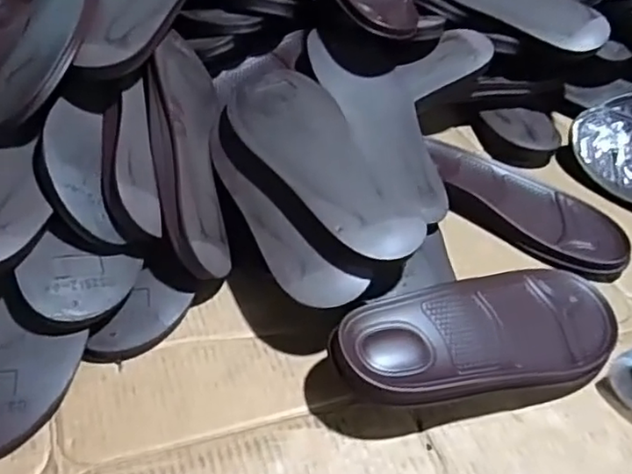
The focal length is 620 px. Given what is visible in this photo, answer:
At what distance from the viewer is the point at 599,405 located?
1.572ft

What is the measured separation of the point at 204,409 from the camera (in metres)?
0.436

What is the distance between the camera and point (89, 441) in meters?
0.407

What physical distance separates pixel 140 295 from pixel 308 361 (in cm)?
13.9

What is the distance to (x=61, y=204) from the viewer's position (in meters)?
0.449

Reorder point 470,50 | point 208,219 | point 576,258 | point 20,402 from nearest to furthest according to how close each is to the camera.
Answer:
point 20,402 → point 208,219 → point 576,258 → point 470,50

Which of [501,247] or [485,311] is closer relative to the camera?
[485,311]

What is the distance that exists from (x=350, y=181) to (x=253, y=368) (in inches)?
6.59

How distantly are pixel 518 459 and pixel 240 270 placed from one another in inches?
9.67

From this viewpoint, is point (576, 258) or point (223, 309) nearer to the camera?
point (223, 309)

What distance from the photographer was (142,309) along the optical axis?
475mm

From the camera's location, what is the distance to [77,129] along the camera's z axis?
49.3 centimetres

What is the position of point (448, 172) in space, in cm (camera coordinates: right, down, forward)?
(13.8, -6.8, 66.1)

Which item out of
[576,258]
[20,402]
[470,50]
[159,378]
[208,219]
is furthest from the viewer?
[470,50]

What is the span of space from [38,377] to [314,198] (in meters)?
0.234

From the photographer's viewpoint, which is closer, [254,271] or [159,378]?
[159,378]

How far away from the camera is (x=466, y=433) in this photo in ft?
1.461

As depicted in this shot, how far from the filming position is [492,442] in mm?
443

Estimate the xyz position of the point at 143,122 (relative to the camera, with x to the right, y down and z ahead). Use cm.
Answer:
(-14.7, -9.8, 51.8)

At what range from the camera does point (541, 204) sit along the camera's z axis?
643 mm

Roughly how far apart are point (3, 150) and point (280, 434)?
307 mm

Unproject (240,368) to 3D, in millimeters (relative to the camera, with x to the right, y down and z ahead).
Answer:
(-57, 96, 465)

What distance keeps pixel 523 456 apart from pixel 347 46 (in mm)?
415
